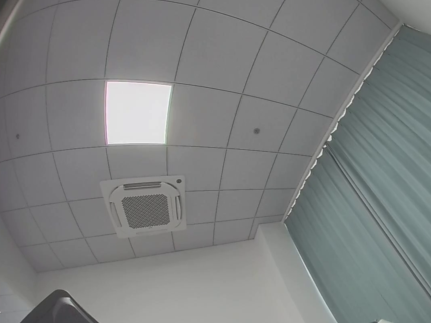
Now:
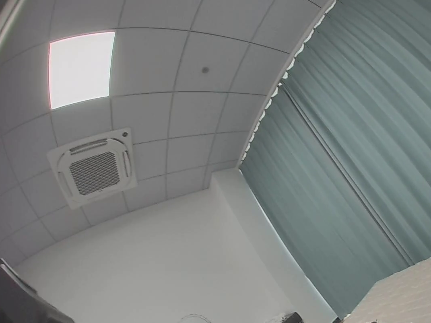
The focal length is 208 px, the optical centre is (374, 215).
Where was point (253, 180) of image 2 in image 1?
[297, 235]
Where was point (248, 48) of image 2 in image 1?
[296, 113]
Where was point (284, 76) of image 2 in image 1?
[328, 139]
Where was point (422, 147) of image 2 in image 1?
out of view
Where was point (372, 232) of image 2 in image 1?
[415, 292]
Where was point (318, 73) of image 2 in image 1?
[359, 136]
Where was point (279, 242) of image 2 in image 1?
[319, 297]
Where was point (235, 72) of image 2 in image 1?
[284, 134]
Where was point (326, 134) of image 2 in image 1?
[369, 195]
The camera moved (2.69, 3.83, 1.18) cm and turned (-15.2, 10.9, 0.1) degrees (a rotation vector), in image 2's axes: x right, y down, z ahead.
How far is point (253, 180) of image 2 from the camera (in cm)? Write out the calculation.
Same point in image 1: (297, 235)
Lens distortion: too large to triangulate
Depth ≈ 288.1 cm
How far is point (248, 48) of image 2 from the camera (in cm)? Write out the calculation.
Same point in image 1: (296, 113)
Lens distortion: too large to triangulate
Depth ≈ 146.3 cm
